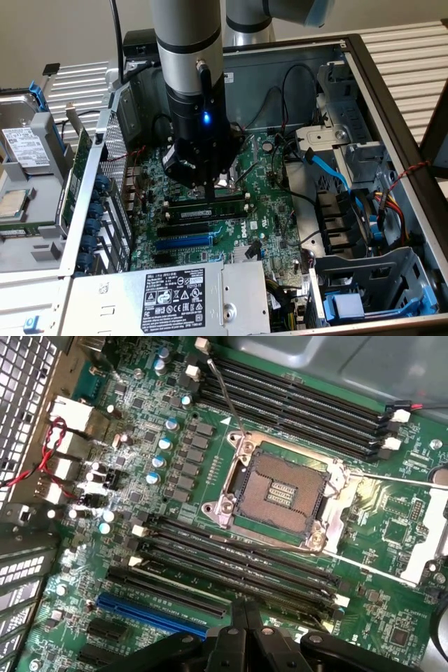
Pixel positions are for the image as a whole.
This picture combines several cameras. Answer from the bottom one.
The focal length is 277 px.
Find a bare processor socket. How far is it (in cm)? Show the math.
Pixel: (280, 493)
Opposite edges: (245, 481), (318, 506)
Apparent size = sqrt((318 - 245)^2 + (506 - 481)^2) = 77 px
True size: about 5.7 cm
Depth = focal length * true size / apparent size = 277 * 5.7 / 77 = 20.5 cm
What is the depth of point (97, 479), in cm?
19.9
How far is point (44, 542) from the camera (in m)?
0.19
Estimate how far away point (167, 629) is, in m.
0.20
